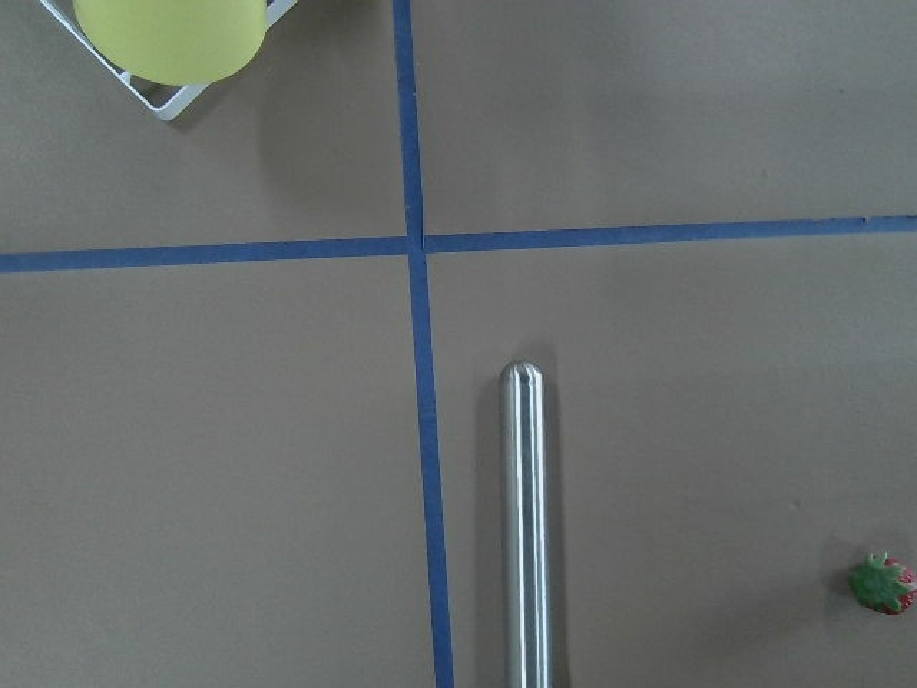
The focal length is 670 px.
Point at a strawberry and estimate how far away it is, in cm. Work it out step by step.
Location: (883, 584)
Opposite edges: (868, 607), (899, 562)
Size in the image = √((899 - 868)² + (607 - 562)²) = 55 px
Physical size ≈ 3.0 cm
Distance from the camera = focal length · physical size / size in the image = 670 · 3.0 / 55 = 36.5 cm
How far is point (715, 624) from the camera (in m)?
0.369
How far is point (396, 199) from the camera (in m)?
0.362
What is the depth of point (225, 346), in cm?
34.9
